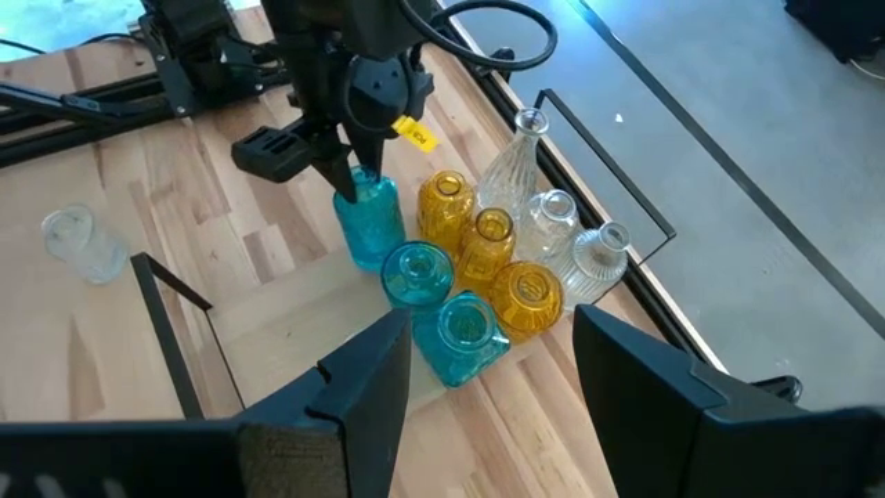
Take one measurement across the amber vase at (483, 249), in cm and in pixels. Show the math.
Real size: about 5.0 cm
Edges: (461, 242), (509, 258)
Size in the image = sqrt((509 - 461)^2 + (258 - 242)^2) = 51 px
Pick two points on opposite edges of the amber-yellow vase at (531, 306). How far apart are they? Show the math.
Real size: about 6.9 cm
Edges: (511, 265), (544, 331)
Size in the image = sqrt((544 - 511)^2 + (331 - 265)^2) = 74 px
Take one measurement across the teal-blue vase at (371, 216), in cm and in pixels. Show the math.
Real size: about 5.8 cm
Edges: (342, 227), (398, 208)
Size in the image = sqrt((398 - 342)^2 + (227 - 208)^2) = 59 px
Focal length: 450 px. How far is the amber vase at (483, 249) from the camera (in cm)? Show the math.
Distance = focal length * real size / size in the image = 450 * 5.0 / 51 = 44.1 cm
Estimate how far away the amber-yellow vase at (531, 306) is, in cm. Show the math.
Distance = focal length * real size / size in the image = 450 * 6.9 / 74 = 42.0 cm
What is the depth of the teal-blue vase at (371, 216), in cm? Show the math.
Distance = focal length * real size / size in the image = 450 * 5.8 / 59 = 44.2 cm
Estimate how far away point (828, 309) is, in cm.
157.4
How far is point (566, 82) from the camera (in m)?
1.943
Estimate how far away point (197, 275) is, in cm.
52.9
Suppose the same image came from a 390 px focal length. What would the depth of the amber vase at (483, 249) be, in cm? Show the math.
Distance = focal length * real size / size in the image = 390 * 5.0 / 51 = 38.2 cm
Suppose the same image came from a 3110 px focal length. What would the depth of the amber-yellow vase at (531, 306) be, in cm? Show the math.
Distance = focal length * real size / size in the image = 3110 * 6.9 / 74 = 290.0 cm
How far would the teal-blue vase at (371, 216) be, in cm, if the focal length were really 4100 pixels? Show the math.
Distance = focal length * real size / size in the image = 4100 * 5.8 / 59 = 403.1 cm
